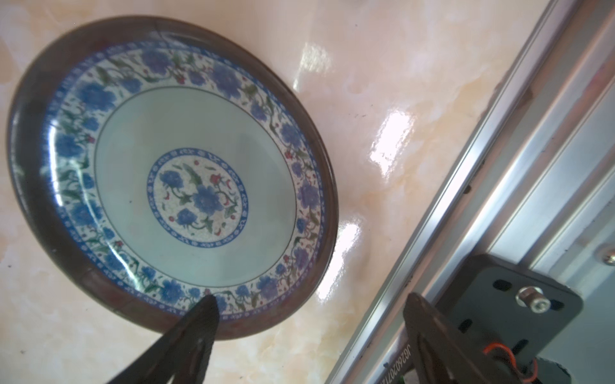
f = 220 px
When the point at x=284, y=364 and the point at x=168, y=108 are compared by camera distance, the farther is the point at x=284, y=364.
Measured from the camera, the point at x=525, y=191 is eleven centimetres away.
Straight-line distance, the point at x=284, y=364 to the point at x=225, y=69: eighteen centimetres.
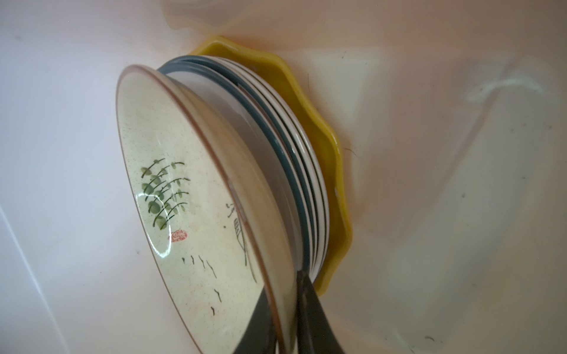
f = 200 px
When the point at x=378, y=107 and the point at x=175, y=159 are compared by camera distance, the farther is the point at x=175, y=159.
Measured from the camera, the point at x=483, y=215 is ten centimetres away.
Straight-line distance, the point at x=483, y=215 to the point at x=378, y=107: seven centimetres.
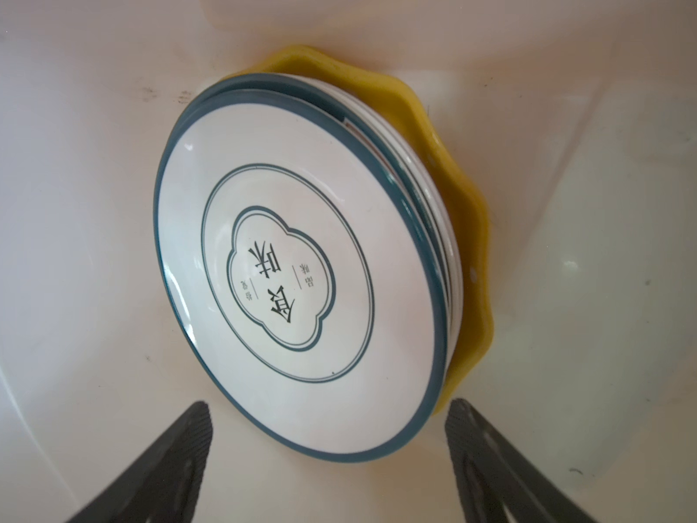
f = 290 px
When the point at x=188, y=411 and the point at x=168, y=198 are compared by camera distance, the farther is the point at x=168, y=198.
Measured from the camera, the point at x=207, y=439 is nine centimetres away.
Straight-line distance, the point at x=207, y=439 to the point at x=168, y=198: thirteen centimetres.
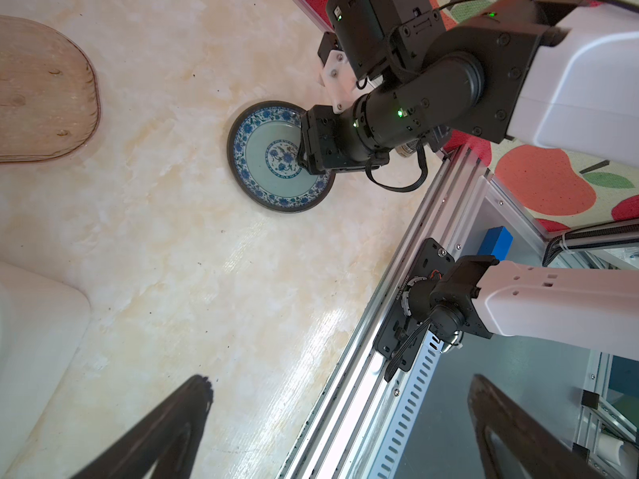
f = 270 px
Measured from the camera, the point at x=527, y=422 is seven centimetres away.
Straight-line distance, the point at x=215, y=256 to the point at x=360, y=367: twenty-five centimetres.
